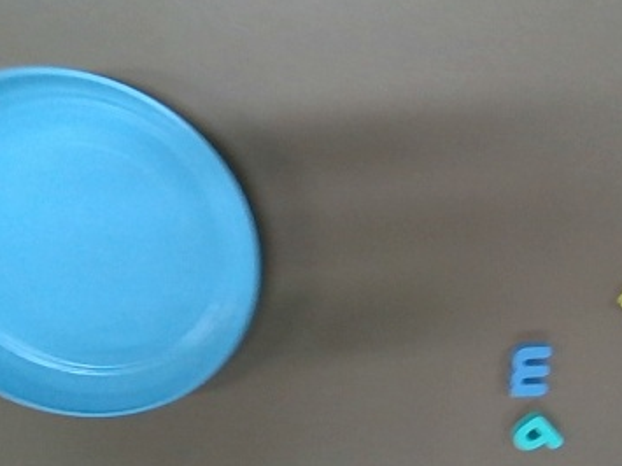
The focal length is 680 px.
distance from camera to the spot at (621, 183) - 39.1 cm
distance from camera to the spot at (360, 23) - 36.8 cm
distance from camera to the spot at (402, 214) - 39.6 cm
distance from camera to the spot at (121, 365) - 41.2 cm
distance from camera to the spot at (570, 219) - 39.7 cm
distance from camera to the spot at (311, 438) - 43.9 cm
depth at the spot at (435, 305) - 41.3 cm
